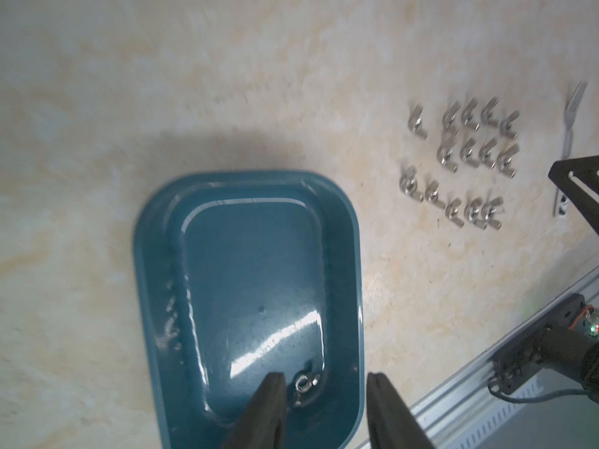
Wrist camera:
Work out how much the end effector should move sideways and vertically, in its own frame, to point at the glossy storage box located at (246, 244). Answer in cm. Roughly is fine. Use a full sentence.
Aligning the claw with the glossy storage box located at (246, 244) in gripper coordinates takes 7 cm to the left and 3 cm down.
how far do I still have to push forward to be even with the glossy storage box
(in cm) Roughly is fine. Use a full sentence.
Along where the gripper points, the separation between its tips and the glossy storage box is 15 cm.
